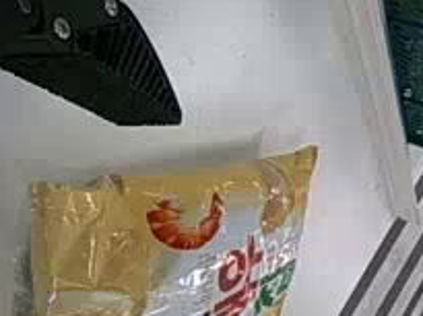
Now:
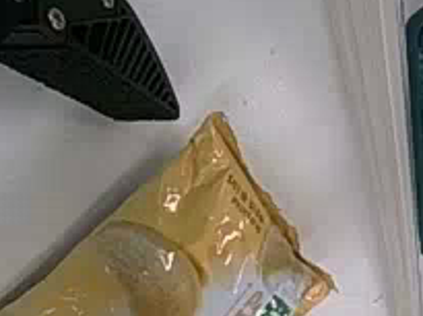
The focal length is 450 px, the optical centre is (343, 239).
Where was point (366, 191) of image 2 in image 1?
[355, 86]
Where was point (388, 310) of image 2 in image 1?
[386, 200]
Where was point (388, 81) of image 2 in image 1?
out of view
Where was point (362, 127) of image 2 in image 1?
[346, 29]
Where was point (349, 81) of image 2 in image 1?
out of view
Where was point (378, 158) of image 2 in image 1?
[362, 51]
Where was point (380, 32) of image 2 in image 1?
out of view
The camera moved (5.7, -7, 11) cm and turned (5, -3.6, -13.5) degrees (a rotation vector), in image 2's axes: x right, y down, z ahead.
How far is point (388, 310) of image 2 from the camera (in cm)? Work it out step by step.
Same point in image 1: (386, 200)
Lens distortion: small
With the camera's turn undone = (386, 200) rotated by (-5, 3.6, 13.5) degrees = (418, 253)
Disparity in y = 253 - 310 = -57 px
Pixels from centre = 253 - 239 = 14 px
Depth = (focal length × move down - pixels from centre × move ahead) / disparity = (450 × (-7) - 14 × 11) / (-57) = (-3150 - 154) / (-57) = -3304 / (-57) = 58.0 cm
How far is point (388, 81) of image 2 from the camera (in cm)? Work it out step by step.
Same point in image 1: out of view, so can't triangulate
Estimated depth ≈ 25.5 cm
